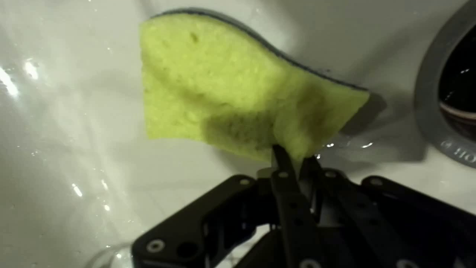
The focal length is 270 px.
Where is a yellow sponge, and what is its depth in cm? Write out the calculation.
Pixel: (200, 70)
Edges: (235, 154), (260, 37)
Span in pixels = sqrt((260 - 235)**2 + (154 - 37)**2) = 120 px
Actual span ~ 7.2 cm
Distance from the camera = focal length * actual span / span in pixels = 270 * 7.2 / 120 = 16.2 cm
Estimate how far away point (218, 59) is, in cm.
14.9
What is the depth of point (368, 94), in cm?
14.1
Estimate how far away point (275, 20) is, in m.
0.140
